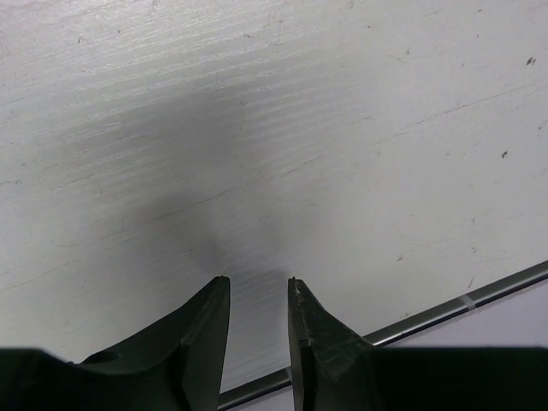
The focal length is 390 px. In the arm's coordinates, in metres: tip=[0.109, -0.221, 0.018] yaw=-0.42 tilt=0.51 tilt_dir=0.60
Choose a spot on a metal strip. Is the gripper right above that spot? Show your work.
Metal strip: at (530, 276)
Going straight down, the gripper lands at: (251, 275)
Offset right in the picture ≈ 0.145 m
Offset up in the picture ≈ -0.022 m
Picture right, in the arm's axes = (cos(yaw), sin(yaw)) = (cos(-0.42), sin(-0.42)) = (0.913, -0.408)
Picture up, in the arm's axes = (-sin(yaw), cos(yaw)) = (0.408, 0.913)
Move = offset right * picture right + offset up * picture up = 0.145 * (0.913, -0.408) + (-0.022) * (0.408, 0.913) = (0.123, -0.079) m
Goal = tip + move = (0.109, -0.221) + (0.123, -0.079) = (0.232, -0.300) m
Length of the move = sqrt(0.123^2 + (-0.079)^2) = 0.146 m
Lined up (within 0.02 m)? 0.146 >= 0.02, so no
